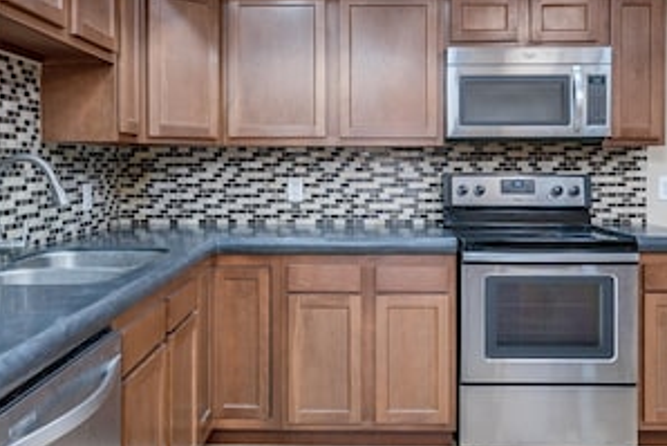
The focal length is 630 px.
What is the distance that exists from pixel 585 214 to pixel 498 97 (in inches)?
30.8

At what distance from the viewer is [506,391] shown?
9.03ft

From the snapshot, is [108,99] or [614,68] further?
[614,68]

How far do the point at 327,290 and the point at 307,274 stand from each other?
110 mm

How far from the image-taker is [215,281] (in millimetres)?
2733

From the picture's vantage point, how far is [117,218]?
3205 mm

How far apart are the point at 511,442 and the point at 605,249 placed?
2.99ft

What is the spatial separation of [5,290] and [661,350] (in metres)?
2.56

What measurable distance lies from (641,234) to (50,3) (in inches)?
102

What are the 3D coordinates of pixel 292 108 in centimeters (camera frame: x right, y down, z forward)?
(-20, -56, 297)

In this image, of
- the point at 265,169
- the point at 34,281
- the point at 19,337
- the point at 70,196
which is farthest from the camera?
the point at 265,169

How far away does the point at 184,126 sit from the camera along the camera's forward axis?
2836 mm

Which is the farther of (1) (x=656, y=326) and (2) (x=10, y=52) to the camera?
(1) (x=656, y=326)

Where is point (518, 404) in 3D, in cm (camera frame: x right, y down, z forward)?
(79, 76, 276)

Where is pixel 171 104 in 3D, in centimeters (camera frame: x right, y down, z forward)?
(-73, -54, 278)

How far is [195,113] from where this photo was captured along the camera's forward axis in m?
2.87

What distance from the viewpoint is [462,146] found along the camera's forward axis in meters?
3.21

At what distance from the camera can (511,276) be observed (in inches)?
106

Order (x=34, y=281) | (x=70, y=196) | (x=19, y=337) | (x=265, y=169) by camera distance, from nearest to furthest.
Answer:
1. (x=19, y=337)
2. (x=34, y=281)
3. (x=70, y=196)
4. (x=265, y=169)

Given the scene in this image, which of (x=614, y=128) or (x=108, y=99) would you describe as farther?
(x=614, y=128)

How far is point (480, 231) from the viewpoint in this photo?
298 cm

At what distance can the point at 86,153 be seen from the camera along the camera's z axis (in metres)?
2.83

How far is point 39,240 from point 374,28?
5.72ft
